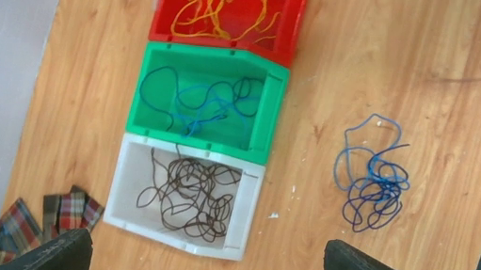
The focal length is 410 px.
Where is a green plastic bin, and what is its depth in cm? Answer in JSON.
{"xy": [210, 92], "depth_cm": 56.4}
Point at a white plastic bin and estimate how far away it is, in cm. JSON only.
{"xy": [137, 219], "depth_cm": 53.8}
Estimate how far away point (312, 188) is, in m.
0.50
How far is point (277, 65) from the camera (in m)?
0.48
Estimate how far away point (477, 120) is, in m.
0.43
